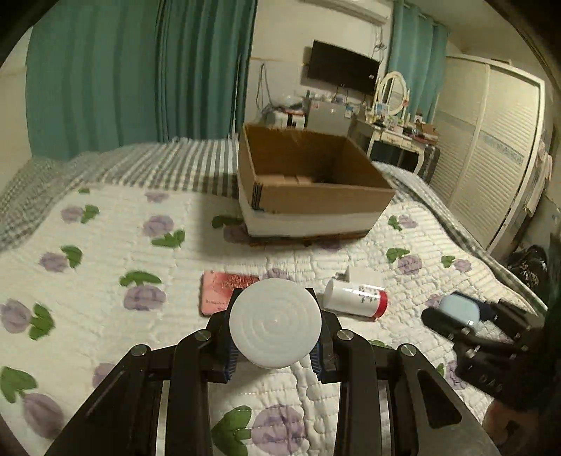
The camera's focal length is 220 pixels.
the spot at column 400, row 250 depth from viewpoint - 0.324 metres
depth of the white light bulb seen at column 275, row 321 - 0.065 metres
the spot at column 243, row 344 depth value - 0.067 metres
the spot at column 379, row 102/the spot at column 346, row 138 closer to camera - the spot at column 346, row 138
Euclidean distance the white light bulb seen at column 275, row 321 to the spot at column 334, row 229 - 0.271 metres
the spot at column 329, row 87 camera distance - 1.714 metres
